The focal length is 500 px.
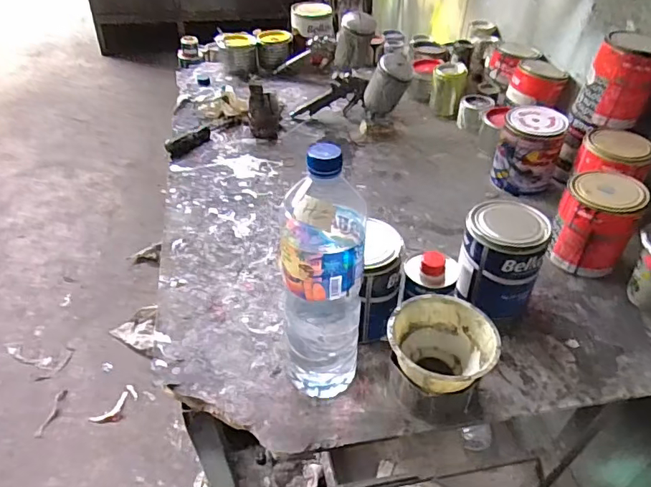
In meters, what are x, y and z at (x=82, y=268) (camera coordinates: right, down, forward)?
(-1.045, 0.107, 2.142)

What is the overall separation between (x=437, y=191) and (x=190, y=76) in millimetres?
744

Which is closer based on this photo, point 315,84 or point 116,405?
point 315,84

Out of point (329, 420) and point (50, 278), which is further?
point (50, 278)

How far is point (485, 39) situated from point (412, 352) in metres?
0.98

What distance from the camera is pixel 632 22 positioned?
2.994 ft

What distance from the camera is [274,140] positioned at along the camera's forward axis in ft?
3.57

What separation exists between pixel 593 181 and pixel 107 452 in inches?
57.99

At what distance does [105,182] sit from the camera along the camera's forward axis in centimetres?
255.4

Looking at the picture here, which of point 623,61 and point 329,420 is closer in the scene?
point 329,420

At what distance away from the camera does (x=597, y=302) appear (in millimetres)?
739

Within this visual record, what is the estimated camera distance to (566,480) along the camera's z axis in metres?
1.32

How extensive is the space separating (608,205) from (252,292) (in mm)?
524

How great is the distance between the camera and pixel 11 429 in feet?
5.12

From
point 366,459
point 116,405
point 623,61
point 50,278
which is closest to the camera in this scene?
point 623,61

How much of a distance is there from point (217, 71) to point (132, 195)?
4.331ft

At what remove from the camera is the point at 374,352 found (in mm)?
672

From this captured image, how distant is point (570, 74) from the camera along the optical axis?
1072 mm

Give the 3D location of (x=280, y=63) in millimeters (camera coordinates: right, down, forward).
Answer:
(-120, -484, 1335)

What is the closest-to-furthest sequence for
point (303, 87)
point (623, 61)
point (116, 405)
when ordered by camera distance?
point (623, 61), point (303, 87), point (116, 405)

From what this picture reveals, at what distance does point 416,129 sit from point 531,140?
1.114ft

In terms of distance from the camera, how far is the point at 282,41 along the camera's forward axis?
1.33 meters

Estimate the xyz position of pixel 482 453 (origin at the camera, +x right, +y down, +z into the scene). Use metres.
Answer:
(0.477, 0.641, 1.516)
